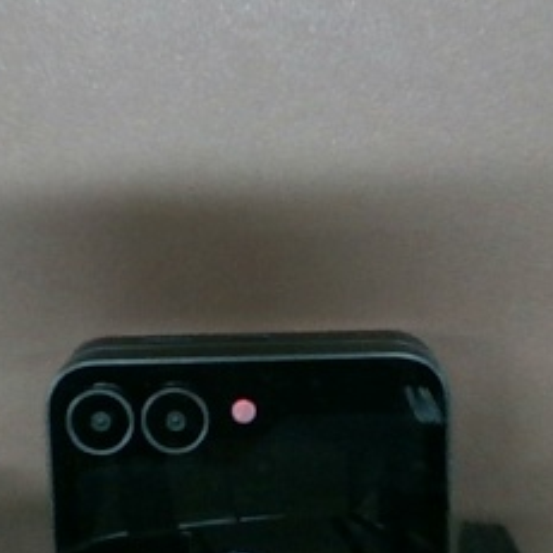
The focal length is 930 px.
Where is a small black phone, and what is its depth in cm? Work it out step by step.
Position in the image: (250, 484)
Edge pixels: (55, 549), (445, 544)
Size in pixels = √((445 − 55)² + (549 − 544)²) = 390 px
Physical size ≈ 6.4 cm
Distance = focal length × physical size ÷ size in pixels = 930 × 6.4 ÷ 390 = 15.3 cm
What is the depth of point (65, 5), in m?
0.17
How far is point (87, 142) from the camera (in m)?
0.17
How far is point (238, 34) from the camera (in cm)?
16.7
